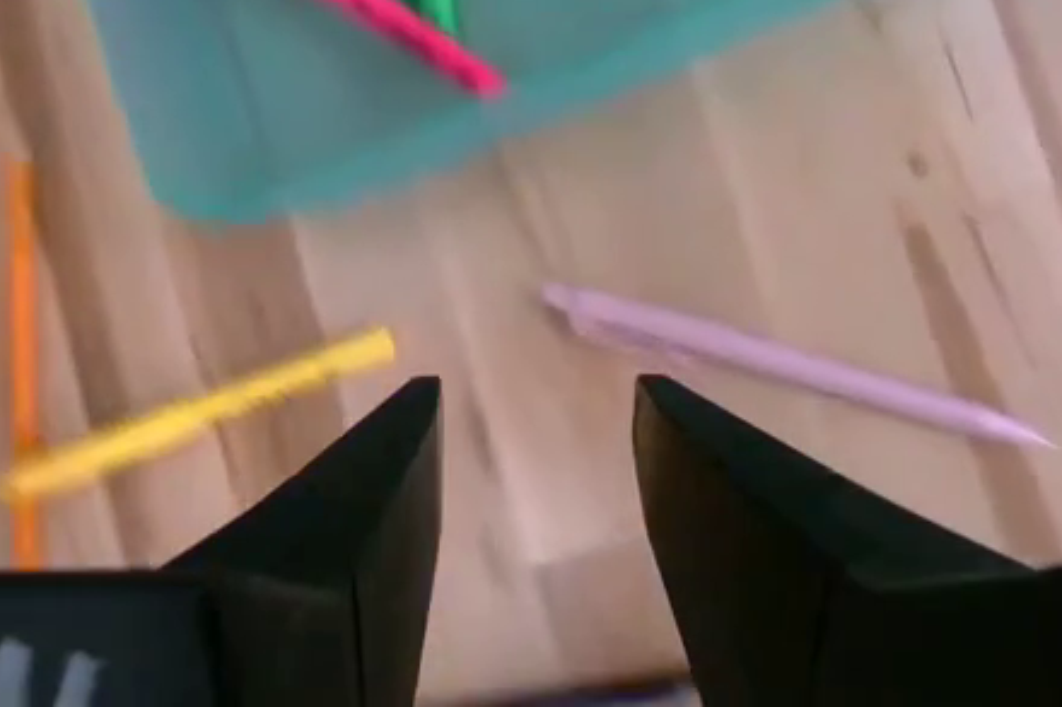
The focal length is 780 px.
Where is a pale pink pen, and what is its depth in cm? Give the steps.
Location: (785, 367)
Opposite edges: (546, 300), (1033, 429)
Size in the image = sqrt((1033 - 546)**2 + (429 - 300)**2) = 504 px
True size ~ 14.6 cm
Distance = focal length * true size / size in the image = 780 * 14.6 / 504 = 22.6 cm
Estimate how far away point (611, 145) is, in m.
0.244
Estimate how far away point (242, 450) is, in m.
0.257
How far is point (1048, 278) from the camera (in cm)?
22.6
